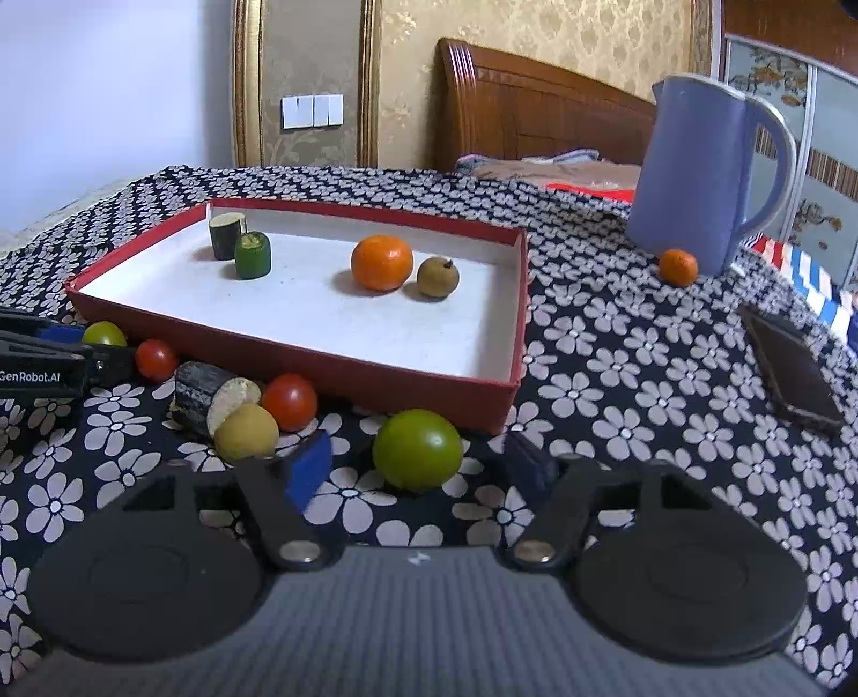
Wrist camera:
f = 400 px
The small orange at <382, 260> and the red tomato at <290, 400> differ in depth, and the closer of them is the red tomato.
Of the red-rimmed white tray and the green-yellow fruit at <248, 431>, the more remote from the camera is the red-rimmed white tray.
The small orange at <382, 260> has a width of 4.3cm.
